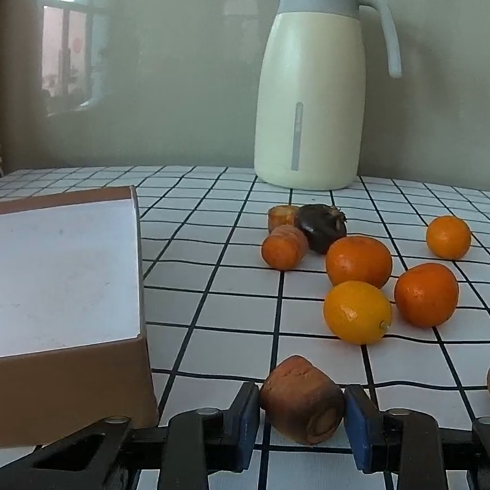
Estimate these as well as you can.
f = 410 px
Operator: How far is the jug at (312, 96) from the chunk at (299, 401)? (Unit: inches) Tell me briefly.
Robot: Close to 15.1 inches.
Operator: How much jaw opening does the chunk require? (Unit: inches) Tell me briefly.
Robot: roughly 1.2 inches
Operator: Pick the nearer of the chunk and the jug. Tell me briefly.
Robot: The chunk, I think.
